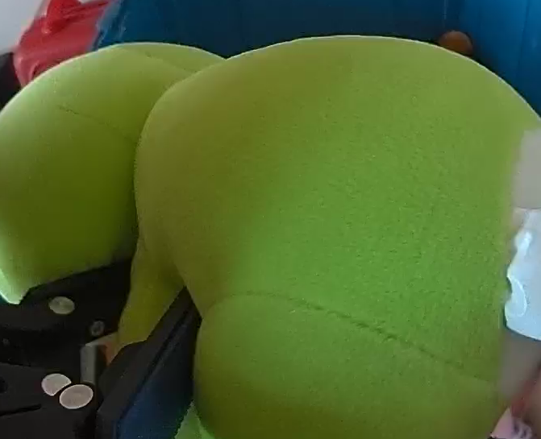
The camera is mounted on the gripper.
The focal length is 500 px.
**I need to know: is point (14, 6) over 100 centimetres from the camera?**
Nope.

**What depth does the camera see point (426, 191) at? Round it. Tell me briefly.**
Around 8 centimetres.

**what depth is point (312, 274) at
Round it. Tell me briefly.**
The camera is 8 centimetres from point (312, 274).

